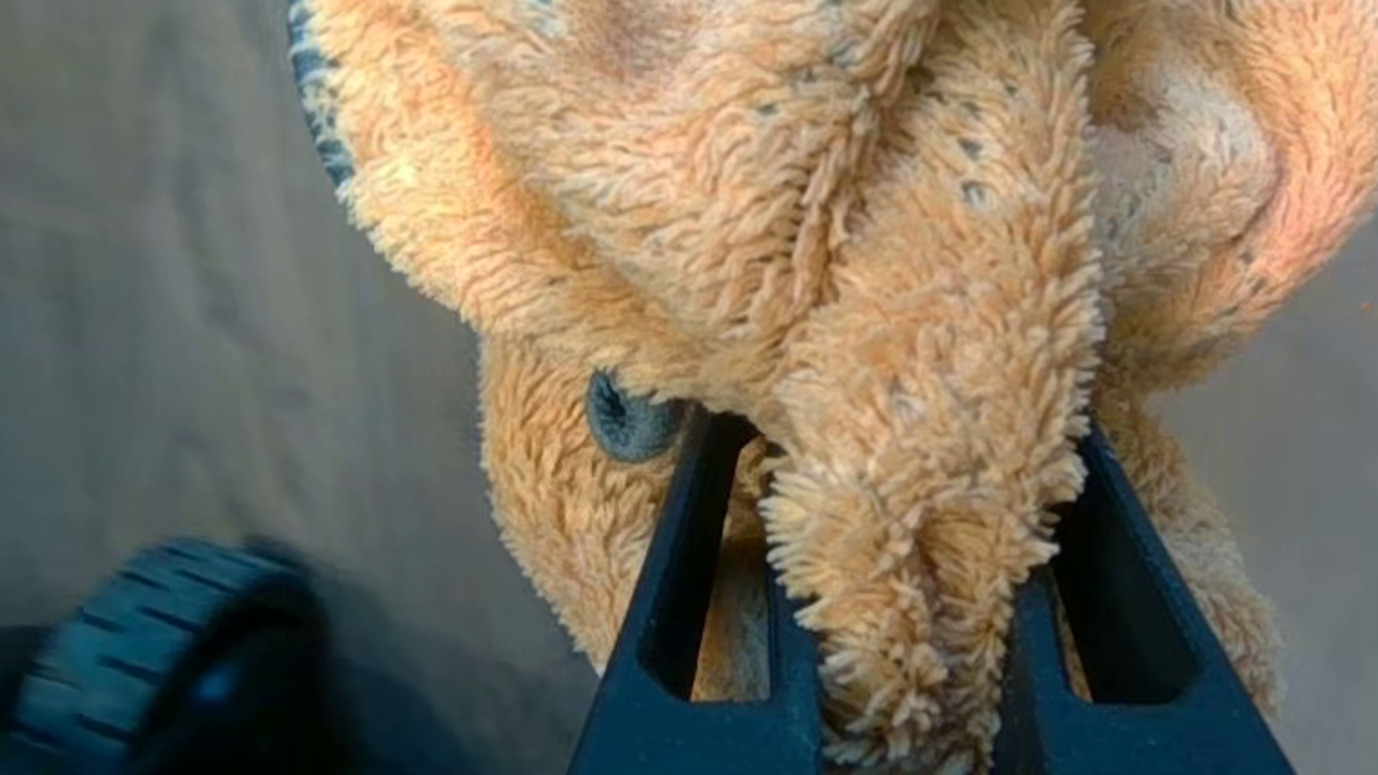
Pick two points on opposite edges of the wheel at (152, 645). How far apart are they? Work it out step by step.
Real span ≈ 5.6 cm
Edges: (106, 583), (186, 689)
Span in pixels = √((186 − 106)² + (689 − 583)²) = 133 px
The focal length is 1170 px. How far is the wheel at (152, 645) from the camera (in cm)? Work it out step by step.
Depth = focal length × real span ÷ span in pixels = 1170 × 5.6 ÷ 133 = 49.3 cm
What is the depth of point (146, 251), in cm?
50.2
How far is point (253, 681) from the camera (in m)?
0.501
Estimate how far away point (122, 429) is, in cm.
54.9
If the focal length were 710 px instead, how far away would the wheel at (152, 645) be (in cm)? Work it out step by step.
Depth = focal length × real span ÷ span in pixels = 710 × 5.6 ÷ 133 = 29.9 cm
